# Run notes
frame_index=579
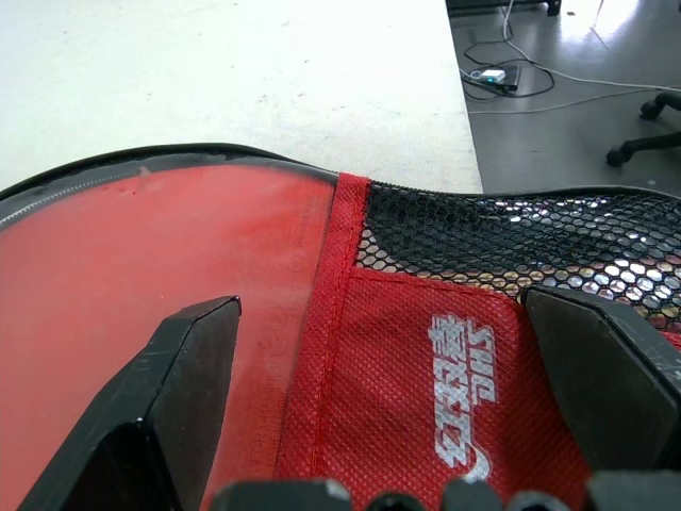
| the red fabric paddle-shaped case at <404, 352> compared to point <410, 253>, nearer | red fabric paddle-shaped case at <404, 352> |
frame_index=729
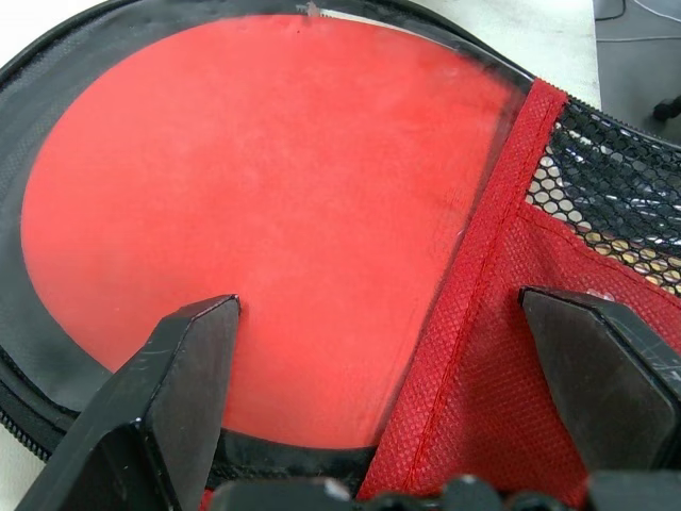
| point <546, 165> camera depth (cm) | 12.3 |
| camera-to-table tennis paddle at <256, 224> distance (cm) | 11.7 |
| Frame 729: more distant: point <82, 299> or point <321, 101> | point <321, 101> |
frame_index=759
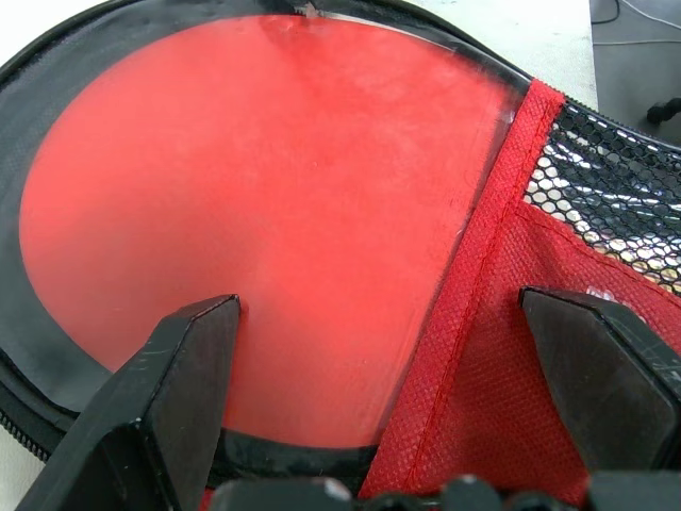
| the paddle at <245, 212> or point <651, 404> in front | point <651, 404> |
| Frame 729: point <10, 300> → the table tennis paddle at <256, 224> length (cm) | 6.3 |
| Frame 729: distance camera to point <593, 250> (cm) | 11.0 |
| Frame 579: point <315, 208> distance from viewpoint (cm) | 13.9 |
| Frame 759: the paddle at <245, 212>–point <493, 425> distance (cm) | 8.4 |
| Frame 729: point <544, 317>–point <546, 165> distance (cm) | 5.4 |
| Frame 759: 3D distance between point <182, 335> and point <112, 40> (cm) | 12.6 |
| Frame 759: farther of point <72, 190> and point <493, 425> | point <72, 190> |
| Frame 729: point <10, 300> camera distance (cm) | 10.2 |
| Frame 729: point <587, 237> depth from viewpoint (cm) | 11.6 |
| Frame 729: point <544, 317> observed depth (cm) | 9.0 |
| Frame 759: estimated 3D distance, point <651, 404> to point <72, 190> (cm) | 14.4 |
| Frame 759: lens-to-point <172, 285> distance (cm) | 10.9 |
